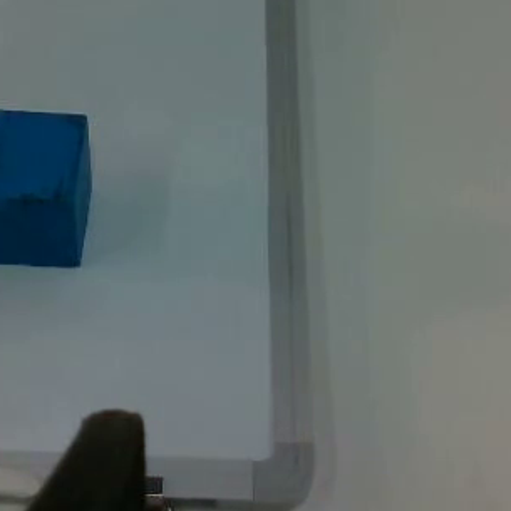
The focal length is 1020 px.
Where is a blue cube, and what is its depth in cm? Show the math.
Pixel: (27, 188)
Opposite edges: (21, 264), (29, 112)
Apparent span = sqrt((29 - 21)^2 + (264 - 112)^2) = 152 px
True span: about 6.9 cm
Depth = focal length * true span / apparent span = 1020 * 6.9 / 152 = 46.3 cm
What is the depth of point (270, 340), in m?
0.44
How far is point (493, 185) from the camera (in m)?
0.50
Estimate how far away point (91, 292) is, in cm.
45.6
